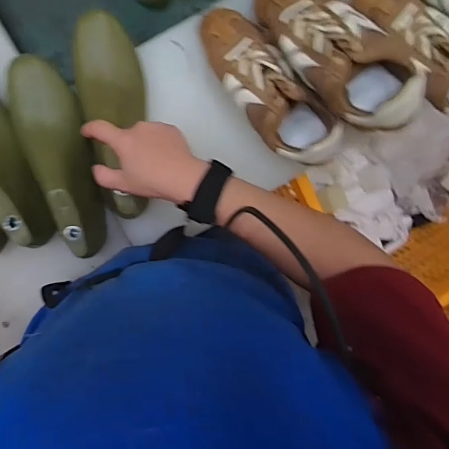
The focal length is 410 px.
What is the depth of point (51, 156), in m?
0.438
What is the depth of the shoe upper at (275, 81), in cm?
50.0
